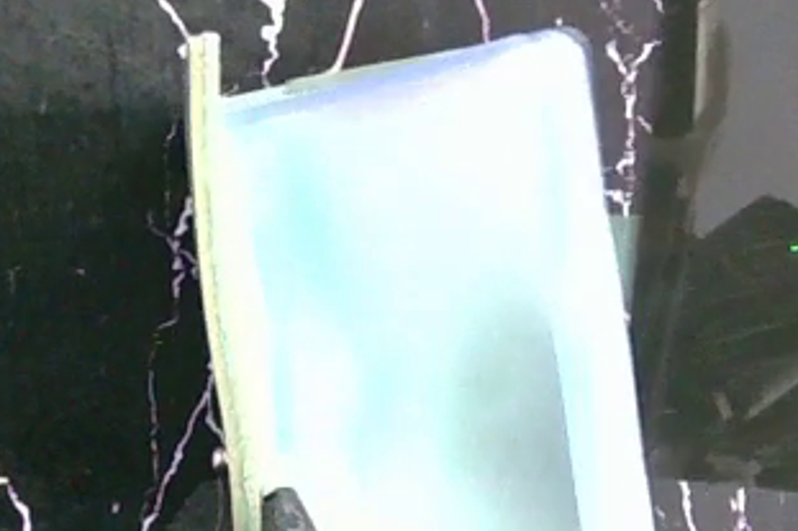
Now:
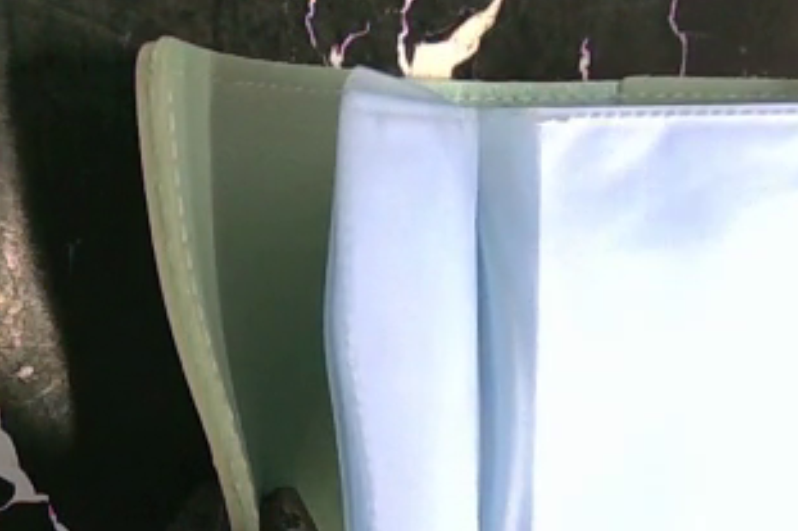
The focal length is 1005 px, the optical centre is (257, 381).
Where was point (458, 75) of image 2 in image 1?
hidden
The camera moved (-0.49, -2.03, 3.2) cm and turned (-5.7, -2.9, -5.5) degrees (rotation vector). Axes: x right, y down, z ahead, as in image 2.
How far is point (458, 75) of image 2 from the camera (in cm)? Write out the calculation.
Same point in image 1: hidden, so can't triangulate
Estimated depth ≈ 15.9 cm
